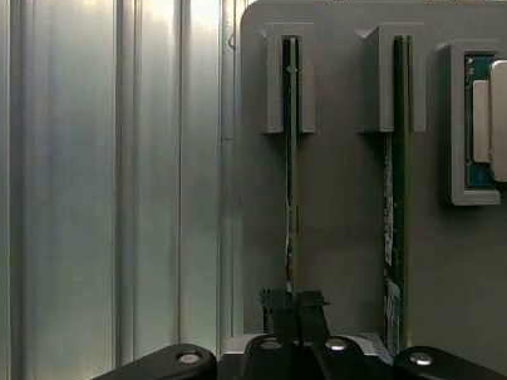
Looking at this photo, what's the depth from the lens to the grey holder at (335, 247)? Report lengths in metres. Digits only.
0.183
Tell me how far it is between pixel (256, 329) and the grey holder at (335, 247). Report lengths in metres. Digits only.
0.043
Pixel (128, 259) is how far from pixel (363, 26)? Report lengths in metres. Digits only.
0.125
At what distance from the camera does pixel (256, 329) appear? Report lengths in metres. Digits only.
0.191
